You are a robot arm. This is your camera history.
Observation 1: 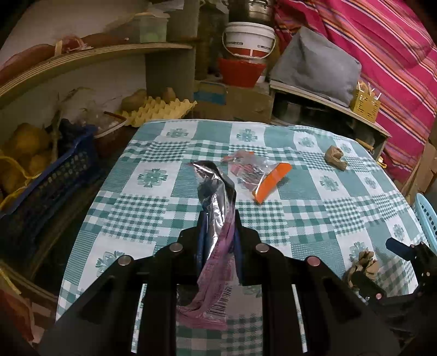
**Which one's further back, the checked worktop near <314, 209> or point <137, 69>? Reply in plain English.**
Checking the checked worktop near <314, 209> against point <137, 69>, the farther from the camera turns out to be point <137, 69>.

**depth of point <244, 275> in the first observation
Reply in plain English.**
The camera sees point <244, 275> in the first observation at a depth of 62 mm.

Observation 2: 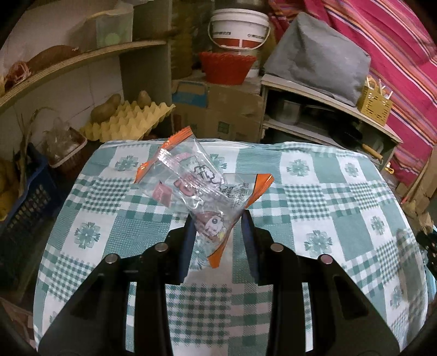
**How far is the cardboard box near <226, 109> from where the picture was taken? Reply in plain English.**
The cardboard box near <226, 109> has a depth from the camera of 580 mm.

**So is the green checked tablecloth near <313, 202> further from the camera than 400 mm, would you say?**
no

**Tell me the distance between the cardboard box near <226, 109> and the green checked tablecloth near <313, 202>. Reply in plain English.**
The 3D distance between the cardboard box near <226, 109> and the green checked tablecloth near <313, 202> comes to 458 mm.

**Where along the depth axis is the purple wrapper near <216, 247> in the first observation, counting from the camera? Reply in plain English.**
Measured from the camera, the purple wrapper near <216, 247> in the first observation is 88 mm away.

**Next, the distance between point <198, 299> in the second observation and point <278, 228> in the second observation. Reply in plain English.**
Between point <198, 299> in the second observation and point <278, 228> in the second observation, the distance is 134 mm.

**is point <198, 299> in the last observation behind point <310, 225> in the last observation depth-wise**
no

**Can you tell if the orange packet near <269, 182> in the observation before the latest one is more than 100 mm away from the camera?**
yes

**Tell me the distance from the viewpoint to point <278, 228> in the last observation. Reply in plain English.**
Looking through the camera, point <278, 228> in the last observation is about 205 mm away.

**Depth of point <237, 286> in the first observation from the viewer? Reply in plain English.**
Seen from the camera, point <237, 286> in the first observation lies at a depth of 142 mm.

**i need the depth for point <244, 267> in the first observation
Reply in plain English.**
The distance from the camera to point <244, 267> in the first observation is 66 mm.

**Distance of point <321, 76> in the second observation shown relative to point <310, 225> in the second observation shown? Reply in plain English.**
A straight line from point <310, 225> in the second observation shown to point <321, 76> in the second observation shown would be 695 mm long.

